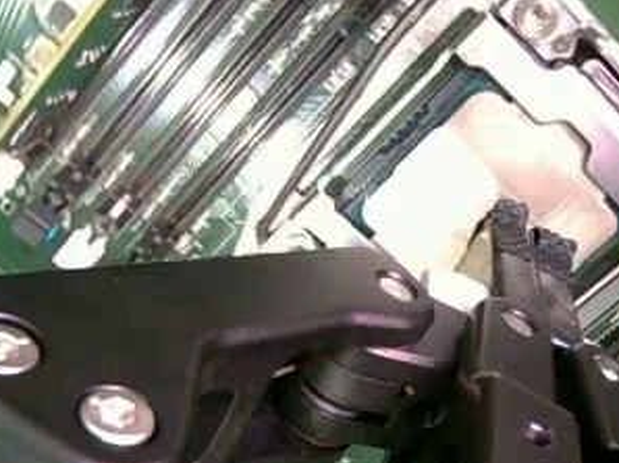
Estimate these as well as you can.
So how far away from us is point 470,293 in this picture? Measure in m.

0.134 meters

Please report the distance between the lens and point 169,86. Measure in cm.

17.4 centimeters

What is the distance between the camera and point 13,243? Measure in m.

0.198 meters

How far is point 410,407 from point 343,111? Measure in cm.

7.9 centimeters

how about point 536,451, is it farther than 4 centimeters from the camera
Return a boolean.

True

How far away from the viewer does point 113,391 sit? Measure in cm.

7.5 centimeters

